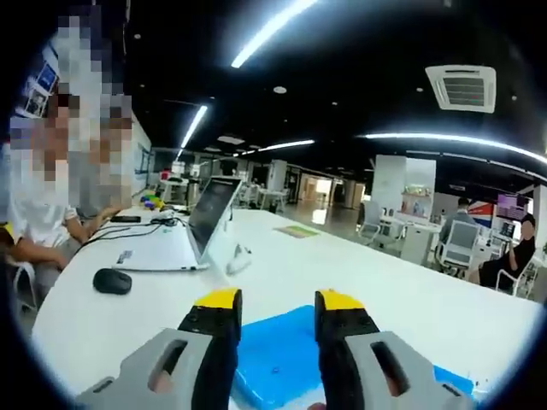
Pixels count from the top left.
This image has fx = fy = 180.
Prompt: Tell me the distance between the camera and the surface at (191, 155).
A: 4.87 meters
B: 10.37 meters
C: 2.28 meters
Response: A

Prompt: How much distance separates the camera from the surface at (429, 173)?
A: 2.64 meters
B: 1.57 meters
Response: A

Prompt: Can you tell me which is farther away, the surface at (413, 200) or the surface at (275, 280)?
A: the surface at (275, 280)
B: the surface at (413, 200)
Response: B

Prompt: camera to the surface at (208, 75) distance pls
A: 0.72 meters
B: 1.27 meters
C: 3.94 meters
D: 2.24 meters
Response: D

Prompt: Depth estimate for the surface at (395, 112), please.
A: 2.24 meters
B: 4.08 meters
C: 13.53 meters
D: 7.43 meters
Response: A

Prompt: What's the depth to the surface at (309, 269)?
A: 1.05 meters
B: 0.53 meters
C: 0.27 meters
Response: B

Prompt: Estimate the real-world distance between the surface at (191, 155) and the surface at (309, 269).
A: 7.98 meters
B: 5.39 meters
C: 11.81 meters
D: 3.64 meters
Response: B

